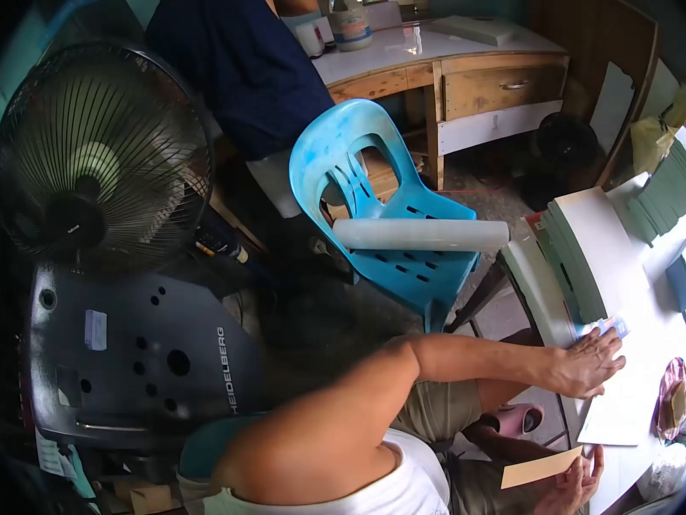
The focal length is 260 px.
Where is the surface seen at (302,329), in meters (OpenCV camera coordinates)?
(-0.191, 0.334, 1.181)

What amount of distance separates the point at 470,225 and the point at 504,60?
0.737 m

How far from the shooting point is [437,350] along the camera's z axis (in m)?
0.315

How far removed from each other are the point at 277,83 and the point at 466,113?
2.655 ft

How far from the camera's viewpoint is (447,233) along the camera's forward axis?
65.0 cm

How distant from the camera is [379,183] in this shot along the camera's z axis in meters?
1.378

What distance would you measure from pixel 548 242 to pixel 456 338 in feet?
0.803

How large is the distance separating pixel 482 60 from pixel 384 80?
0.405m

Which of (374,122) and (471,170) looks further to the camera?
(471,170)

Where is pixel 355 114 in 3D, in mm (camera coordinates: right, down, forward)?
(29, -372, 614)

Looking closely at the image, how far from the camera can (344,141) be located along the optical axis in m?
0.639

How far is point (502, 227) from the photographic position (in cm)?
61.5

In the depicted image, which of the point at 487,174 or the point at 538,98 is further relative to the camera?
the point at 487,174

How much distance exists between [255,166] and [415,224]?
487 mm

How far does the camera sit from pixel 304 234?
51.29 inches

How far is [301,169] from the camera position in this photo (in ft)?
1.846

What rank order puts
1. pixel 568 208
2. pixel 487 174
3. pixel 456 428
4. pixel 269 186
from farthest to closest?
pixel 487 174 > pixel 269 186 > pixel 456 428 > pixel 568 208

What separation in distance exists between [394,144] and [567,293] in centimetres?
61.3

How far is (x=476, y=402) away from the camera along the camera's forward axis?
37.3cm

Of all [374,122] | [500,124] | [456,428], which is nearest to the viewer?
[456,428]

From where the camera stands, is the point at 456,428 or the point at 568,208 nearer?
the point at 568,208

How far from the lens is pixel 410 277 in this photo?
0.744 meters

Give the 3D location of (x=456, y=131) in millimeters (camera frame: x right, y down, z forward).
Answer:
(490, -545, 976)
